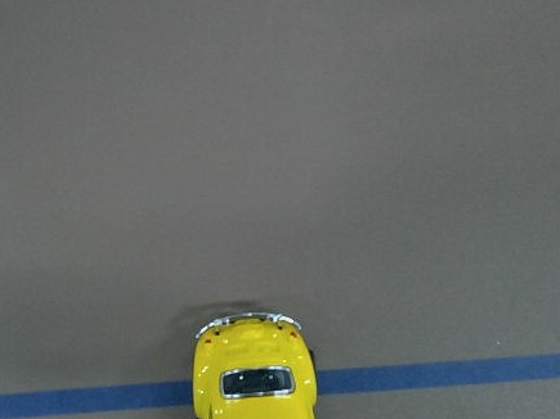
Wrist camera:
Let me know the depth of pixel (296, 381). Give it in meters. 0.217 m.
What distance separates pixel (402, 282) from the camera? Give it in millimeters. 254 mm.
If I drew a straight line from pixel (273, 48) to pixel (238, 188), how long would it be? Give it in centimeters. 6.3 cm.
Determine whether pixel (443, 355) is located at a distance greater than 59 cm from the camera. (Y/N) N.
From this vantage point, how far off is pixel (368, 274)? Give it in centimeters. 25.3 cm.
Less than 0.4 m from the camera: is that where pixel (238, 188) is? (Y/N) Y.
